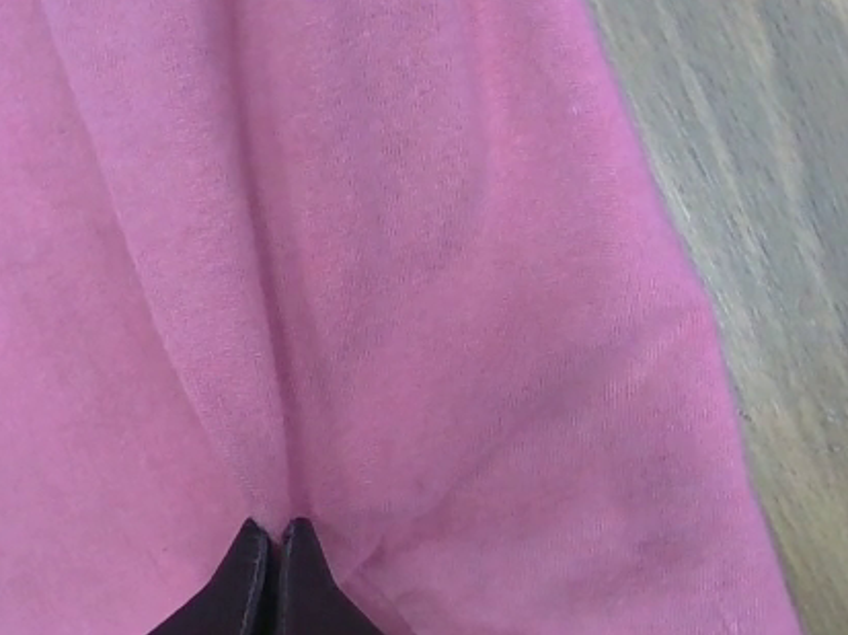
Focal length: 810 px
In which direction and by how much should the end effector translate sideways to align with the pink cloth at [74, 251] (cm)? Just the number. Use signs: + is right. -4.1
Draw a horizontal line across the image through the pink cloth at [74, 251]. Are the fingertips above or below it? below
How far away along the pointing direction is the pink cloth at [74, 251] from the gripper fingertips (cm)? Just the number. 5.1
